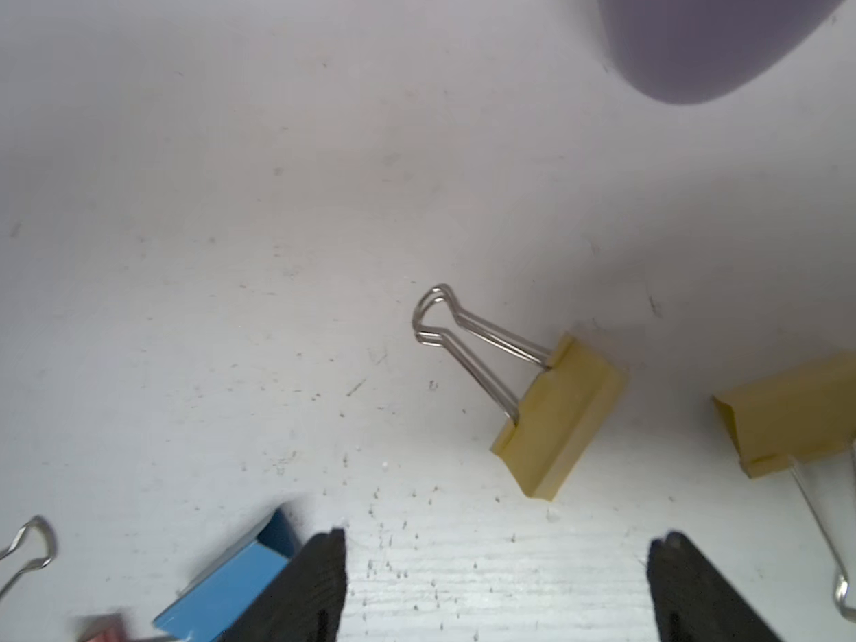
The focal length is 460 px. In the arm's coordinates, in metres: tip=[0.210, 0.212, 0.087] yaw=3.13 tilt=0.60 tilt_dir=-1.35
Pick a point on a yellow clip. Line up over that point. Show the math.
Yellow clip: at (553, 423)
Spot straight below the gripper: (525, 472)
Offset right in the image: about 0.010 m
Offset up in the image: about 0.016 m
Image right, in the arm's axes = (cos(yaw), sin(yaw)) = (cos(3.13), sin(3.13)) = (-1.000, 0.012)
Image up, in the arm's axes = (-sin(yaw), cos(yaw)) = (-0.012, -1.000)
Move = offset right * image right + offset up * image up = 0.010 * (-1.000, 0.012) + 0.016 * (-0.012, -1.000) = (-0.010, -0.016) m
New position = tip + move = (0.210, 0.212) + (-0.010, -0.016) = (0.200, 0.196) m
Distance to move = sqrt((-0.010)^2 + (-0.016)^2) = 0.019 m
Lined up to begin with (within 0.02 m)? 0.019 < 0.02, so yes
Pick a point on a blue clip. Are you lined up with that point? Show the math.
Blue clip: at (215, 600)
Spot straight below the gripper: (525, 472)
Offset right in the image: about -0.115 m
Offset up in the image: about -0.047 m
Image right, in the arm's axes = (cos(yaw), sin(yaw)) = (cos(3.13), sin(3.13)) = (-1.000, 0.012)
Image up, in the arm's axes = (-sin(yaw), cos(yaw)) = (-0.012, -1.000)
Move = offset right * image right + offset up * image up = -0.115 * (-1.000, 0.012) + (-0.047) * (-0.012, -1.000) = (0.116, 0.046) m
New position = tip + move = (0.210, 0.212) + (0.116, 0.046) = (0.326, 0.258) m
Distance to move = sqrt(0.116^2 + 0.046^2) = 0.125 m
Lined up (within 0.02 m)? 0.125 >= 0.02, so no
